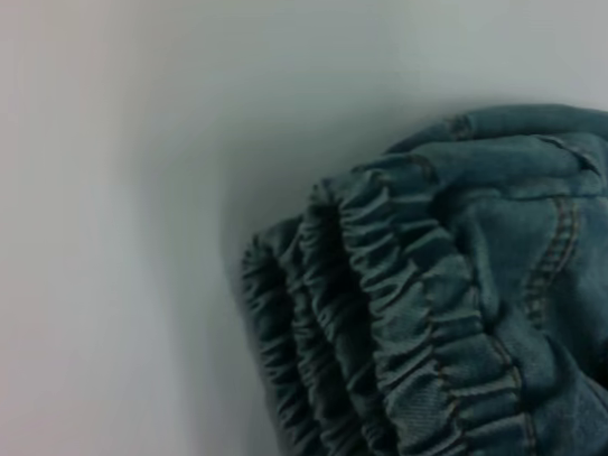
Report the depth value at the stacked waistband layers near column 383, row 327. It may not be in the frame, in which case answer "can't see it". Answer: approximately 17 cm
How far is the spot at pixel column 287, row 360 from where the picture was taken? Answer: approximately 19 cm
